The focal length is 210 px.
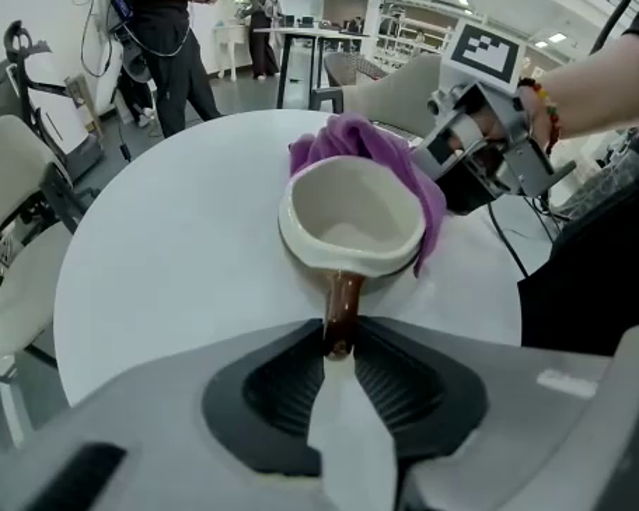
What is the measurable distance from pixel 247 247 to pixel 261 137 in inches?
7.02

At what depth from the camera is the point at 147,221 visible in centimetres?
18.7

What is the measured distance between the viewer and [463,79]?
0.118m

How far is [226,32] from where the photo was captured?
1.833 metres

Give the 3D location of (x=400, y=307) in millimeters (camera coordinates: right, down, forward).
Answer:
(62, 42, 160)

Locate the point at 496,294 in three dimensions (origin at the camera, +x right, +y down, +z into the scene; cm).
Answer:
(16.8, 4.4, 16.8)

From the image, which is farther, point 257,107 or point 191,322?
point 257,107

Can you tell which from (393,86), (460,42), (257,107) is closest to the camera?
(460,42)

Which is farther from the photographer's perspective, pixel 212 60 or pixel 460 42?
pixel 212 60

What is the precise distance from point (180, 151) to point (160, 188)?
0.071 m

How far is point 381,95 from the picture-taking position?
0.561m

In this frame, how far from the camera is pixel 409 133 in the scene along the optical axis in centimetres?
61.5

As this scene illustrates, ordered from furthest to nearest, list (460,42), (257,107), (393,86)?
(257,107) → (393,86) → (460,42)

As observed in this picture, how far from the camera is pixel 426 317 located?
157 mm

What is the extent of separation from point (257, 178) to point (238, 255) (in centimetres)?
10.0

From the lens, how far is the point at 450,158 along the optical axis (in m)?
0.148

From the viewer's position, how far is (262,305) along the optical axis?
0.160m

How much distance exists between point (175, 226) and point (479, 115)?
0.302 metres

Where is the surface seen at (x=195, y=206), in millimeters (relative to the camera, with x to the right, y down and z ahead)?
(-132, -48, 204)

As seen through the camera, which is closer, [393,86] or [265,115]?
[265,115]

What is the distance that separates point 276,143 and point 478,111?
24.2cm

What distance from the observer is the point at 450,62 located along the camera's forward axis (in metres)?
0.113

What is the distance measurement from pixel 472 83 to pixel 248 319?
0.261 m
